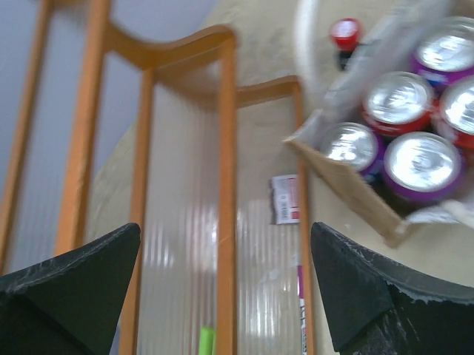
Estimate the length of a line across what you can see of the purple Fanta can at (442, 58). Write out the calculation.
True size ≈ 6.8 cm
Opposite edges: (442, 20), (442, 90)
Size in pixels = 90 − 20 = 70 px
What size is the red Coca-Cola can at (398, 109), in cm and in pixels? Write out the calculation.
True size ≈ 6.3 cm
Opposite edges: (398, 72), (398, 135)
Size in pixels = 135 − 72 = 63 px
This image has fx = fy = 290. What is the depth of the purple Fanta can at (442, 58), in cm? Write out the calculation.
Depth = focal length × true size / size in pixels = 290 × 6.8 / 70 = 28.2 cm
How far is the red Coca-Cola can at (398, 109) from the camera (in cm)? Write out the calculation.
Depth = focal length × true size / size in pixels = 290 × 6.3 / 63 = 29.0 cm
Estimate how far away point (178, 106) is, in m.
0.440
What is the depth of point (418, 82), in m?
0.270
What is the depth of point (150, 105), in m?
0.367
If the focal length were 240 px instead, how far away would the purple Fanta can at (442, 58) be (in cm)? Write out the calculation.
Depth = focal length × true size / size in pixels = 240 × 6.8 / 70 = 23.3 cm
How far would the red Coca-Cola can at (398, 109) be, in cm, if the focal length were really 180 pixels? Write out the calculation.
Depth = focal length × true size / size in pixels = 180 × 6.3 / 63 = 18.0 cm
